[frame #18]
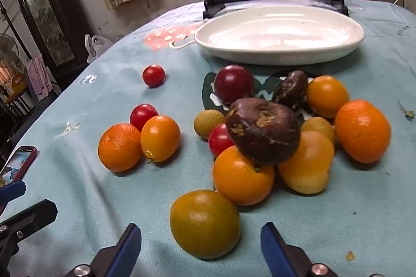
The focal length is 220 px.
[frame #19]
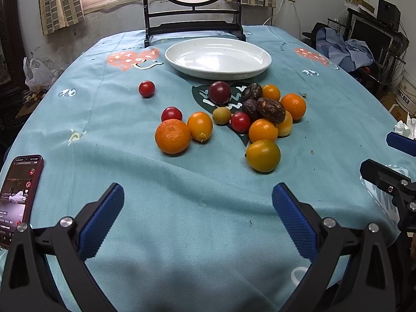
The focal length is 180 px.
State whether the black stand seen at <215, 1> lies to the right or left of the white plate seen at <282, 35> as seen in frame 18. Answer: Left.
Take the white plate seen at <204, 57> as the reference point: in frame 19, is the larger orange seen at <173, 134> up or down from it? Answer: Down.
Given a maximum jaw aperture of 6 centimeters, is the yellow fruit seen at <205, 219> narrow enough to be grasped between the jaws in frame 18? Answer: Yes.
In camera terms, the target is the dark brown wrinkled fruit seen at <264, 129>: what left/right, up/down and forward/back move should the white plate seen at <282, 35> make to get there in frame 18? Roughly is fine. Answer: 10 centimeters to the left, then 19 centimeters down, then 18 centimeters back.
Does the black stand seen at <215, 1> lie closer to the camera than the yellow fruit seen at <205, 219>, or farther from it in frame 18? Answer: Farther.
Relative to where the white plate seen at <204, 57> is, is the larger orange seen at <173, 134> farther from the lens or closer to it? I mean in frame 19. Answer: Closer.
